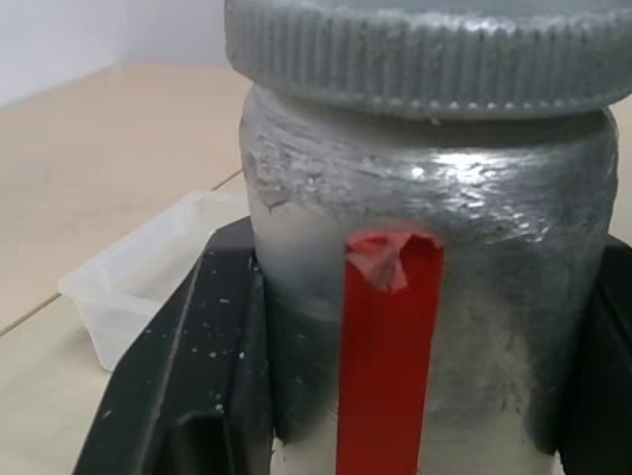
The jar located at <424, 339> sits 6 centimeters from the camera.
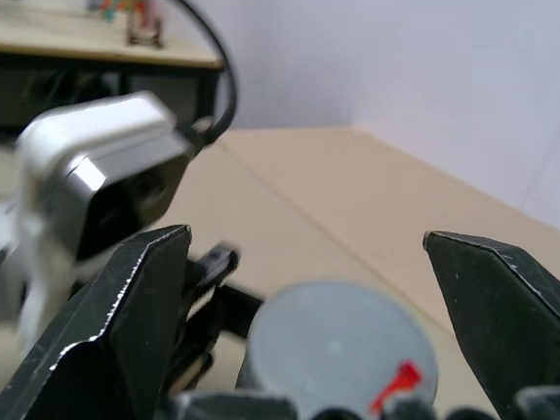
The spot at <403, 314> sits 13 centimeters from the camera.
